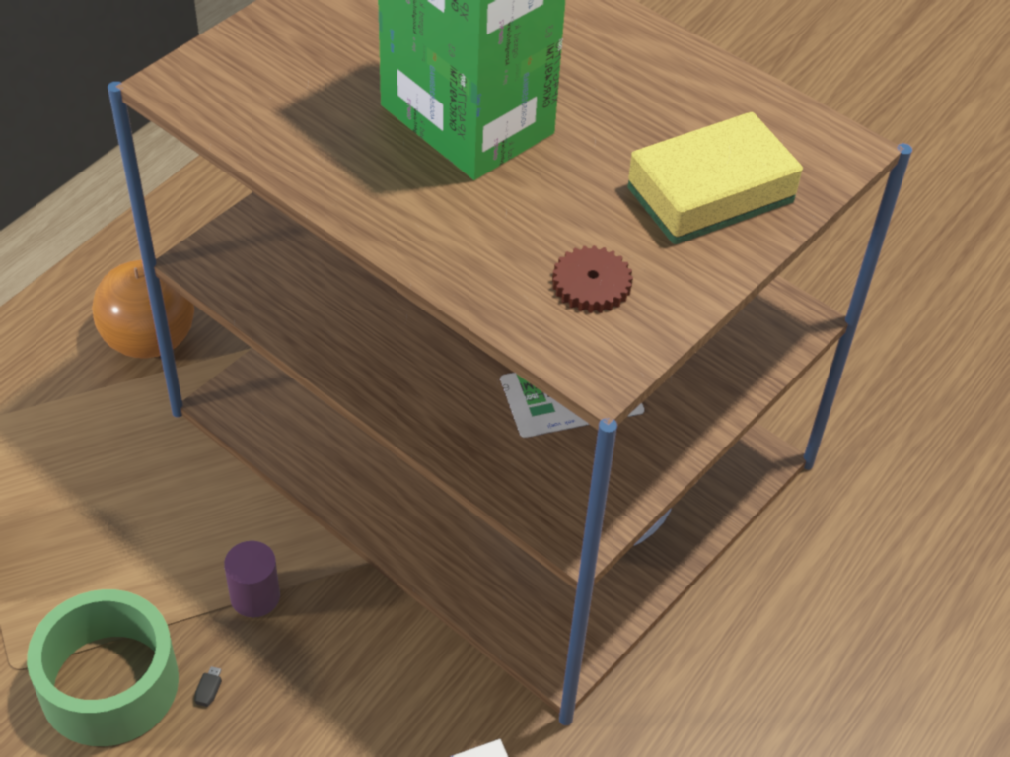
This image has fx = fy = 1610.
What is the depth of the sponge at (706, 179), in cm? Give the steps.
Actual span ≈ 9.2 cm
Endpoints: (640, 203), (786, 150)
Span in pixels = √((786 - 640)² + (203 - 150)²) = 155 px
Distance from the camera = focal length × actual span / span in pixels = 1610 × 9.2 / 155 = 95.6 cm
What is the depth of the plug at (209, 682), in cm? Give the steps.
Actual span ≈ 2.7 cm
Endpoints: (200, 704), (216, 668)
Span in pixels = √((216 - 200)² + (704 - 668)²) = 39 px
Distance from the camera = focal length × actual span / span in pixels = 1610 × 2.7 / 39 = 111.5 cm
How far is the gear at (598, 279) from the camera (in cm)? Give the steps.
Actual span ≈ 4.6 cm
Endpoints: (552, 279), (632, 279)
Span in pixels = 632 - 552 = 80 px
Distance from the camera = focal length × actual span / span in pixels = 1610 × 4.6 / 80 = 92.6 cm
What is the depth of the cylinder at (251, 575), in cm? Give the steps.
Actual span ≈ 5.6 cm
Endpoints: (246, 541), (258, 616)
Span in pixels = √((258 - 246)² + (616 - 541)²) = 76 px
Distance from the camera = focal length × actual span / span in pixels = 1610 × 5.6 / 76 = 118.6 cm
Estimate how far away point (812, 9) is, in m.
1.634
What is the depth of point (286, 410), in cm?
126.4
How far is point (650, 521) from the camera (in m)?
1.015
